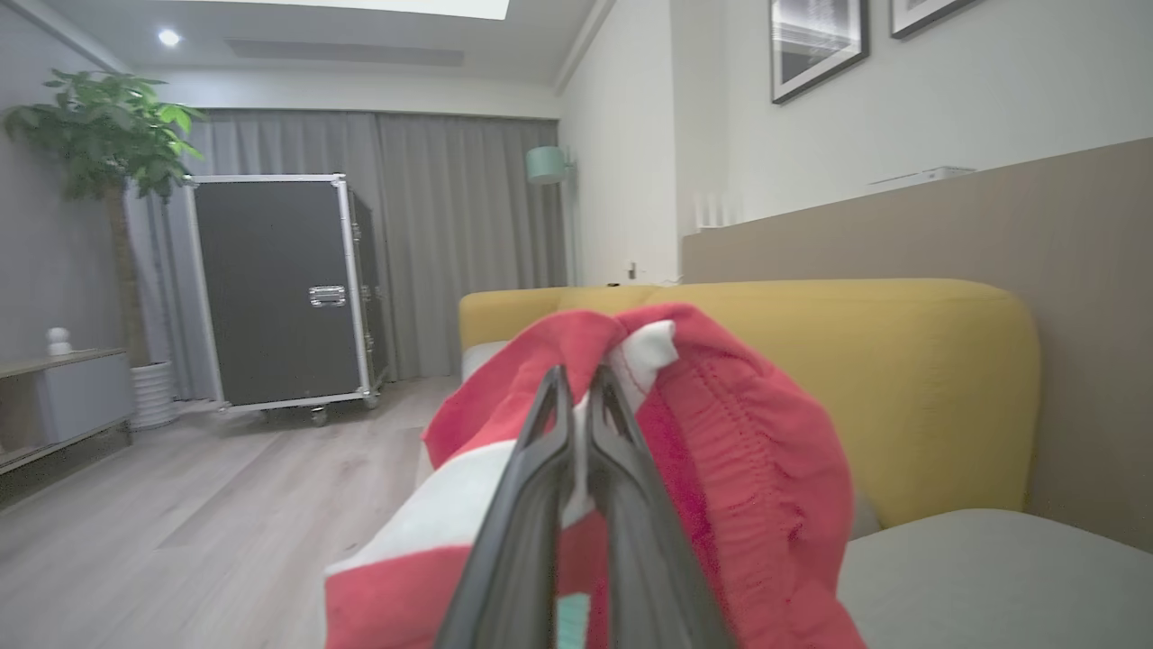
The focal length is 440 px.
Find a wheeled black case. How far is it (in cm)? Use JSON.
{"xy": [282, 226], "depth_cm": 214.0}
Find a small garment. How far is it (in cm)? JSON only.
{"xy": [739, 434], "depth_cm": 10.7}
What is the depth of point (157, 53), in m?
2.63
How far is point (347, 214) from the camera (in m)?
2.23
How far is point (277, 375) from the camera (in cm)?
220.3
